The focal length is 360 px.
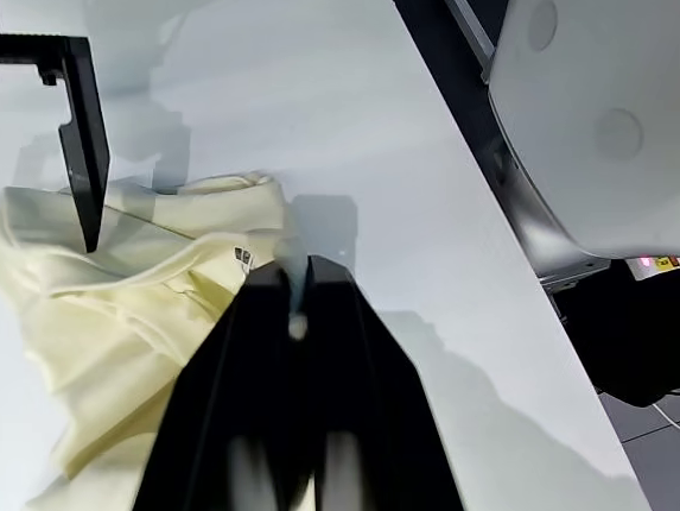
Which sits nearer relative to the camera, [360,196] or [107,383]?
[107,383]

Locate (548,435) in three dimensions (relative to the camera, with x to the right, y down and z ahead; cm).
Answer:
(10.9, 9.4, 19.0)

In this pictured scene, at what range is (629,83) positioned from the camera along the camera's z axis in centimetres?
14.7

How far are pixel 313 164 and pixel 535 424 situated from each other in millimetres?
208

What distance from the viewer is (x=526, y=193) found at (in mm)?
242

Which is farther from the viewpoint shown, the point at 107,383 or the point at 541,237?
the point at 541,237

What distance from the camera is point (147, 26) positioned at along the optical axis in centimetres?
31.7

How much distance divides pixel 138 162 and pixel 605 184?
0.286m

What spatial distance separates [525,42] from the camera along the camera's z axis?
0.193 metres

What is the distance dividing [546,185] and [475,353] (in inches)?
4.00

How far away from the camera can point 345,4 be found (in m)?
0.328

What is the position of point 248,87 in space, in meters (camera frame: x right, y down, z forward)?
(-0.073, -0.134, 0.288)

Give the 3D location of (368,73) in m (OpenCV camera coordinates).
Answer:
(0.023, -0.147, 0.295)

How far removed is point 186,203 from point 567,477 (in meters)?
0.249

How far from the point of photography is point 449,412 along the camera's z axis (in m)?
0.194

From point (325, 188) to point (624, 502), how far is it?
238 mm

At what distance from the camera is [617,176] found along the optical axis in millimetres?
164

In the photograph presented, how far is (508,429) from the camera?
0.626 ft

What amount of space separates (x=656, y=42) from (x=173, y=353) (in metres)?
0.232

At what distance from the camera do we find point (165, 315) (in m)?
0.170
